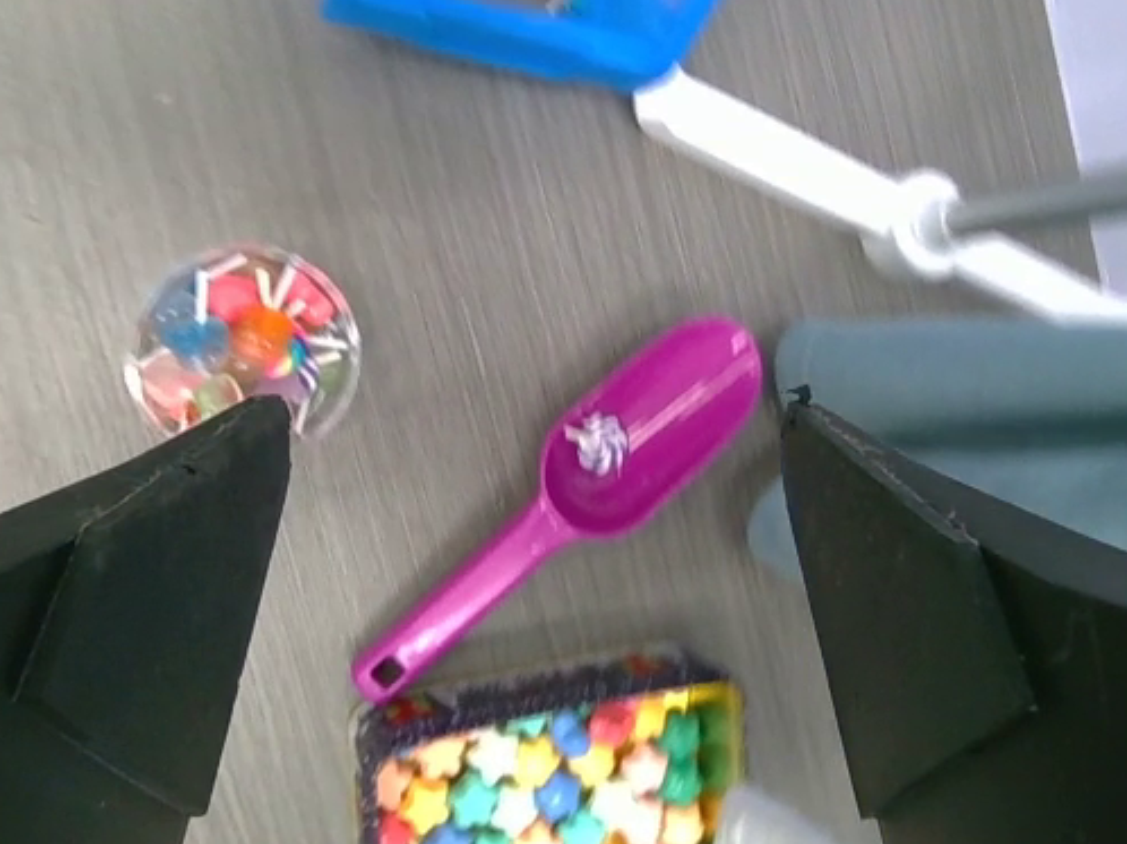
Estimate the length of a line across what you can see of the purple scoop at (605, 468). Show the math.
Actual size: about 23.0 cm
Edge pixels: (361, 691), (750, 336)
Size in pixels = sqrt((750 - 361)^2 + (691 - 336)^2) = 527 px
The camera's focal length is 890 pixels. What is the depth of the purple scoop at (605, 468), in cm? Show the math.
Depth = focal length * actual size / size in pixels = 890 * 23.0 / 527 = 38.8 cm
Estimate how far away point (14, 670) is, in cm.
7.4
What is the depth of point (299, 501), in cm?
38.4
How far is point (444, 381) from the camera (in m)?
0.409
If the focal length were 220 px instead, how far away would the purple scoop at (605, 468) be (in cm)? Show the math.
Depth = focal length * actual size / size in pixels = 220 * 23.0 / 527 = 9.6 cm
